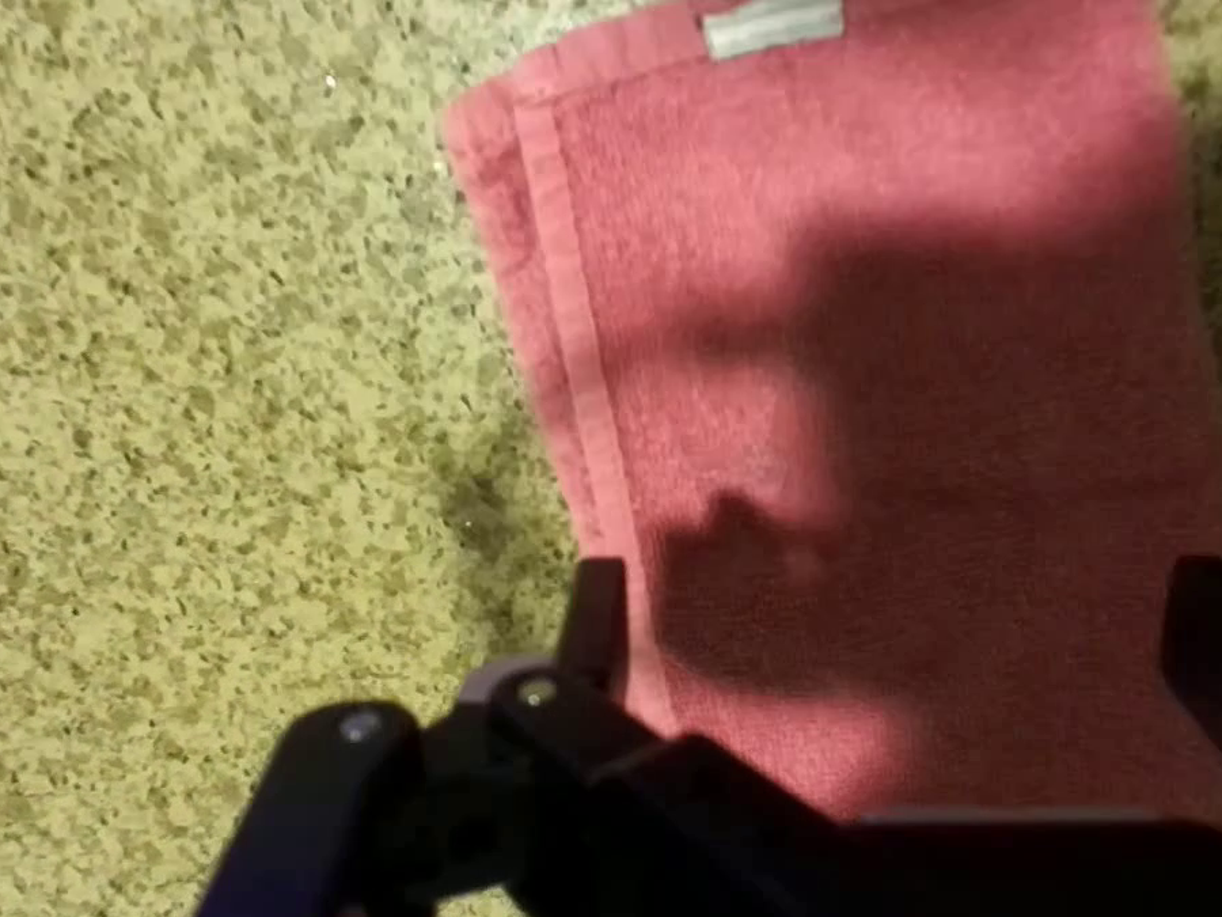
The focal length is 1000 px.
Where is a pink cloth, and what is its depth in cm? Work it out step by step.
Pixel: (838, 239)
Opposite edges: (541, 421), (1217, 404)
Size in the image = √((1217 - 541)² + (421 - 404)²) = 676 px
Physical size ≈ 15.1 cm
Depth = focal length × physical size / size in the image = 1000 × 15.1 / 676 = 22.3 cm
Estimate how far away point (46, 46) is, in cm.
22.9
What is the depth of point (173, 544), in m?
0.258
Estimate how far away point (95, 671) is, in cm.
27.0
